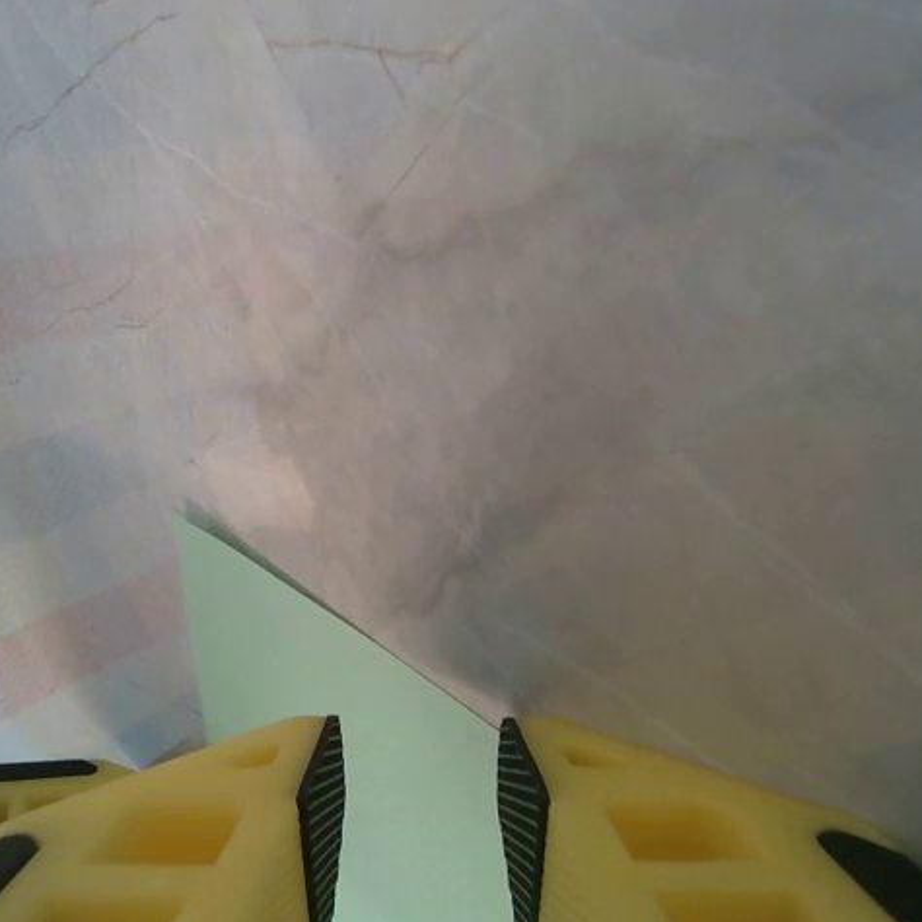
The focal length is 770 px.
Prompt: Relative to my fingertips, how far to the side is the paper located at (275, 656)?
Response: 25 millimetres to the left, more or less.

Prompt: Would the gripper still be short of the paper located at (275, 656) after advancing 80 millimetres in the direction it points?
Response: no

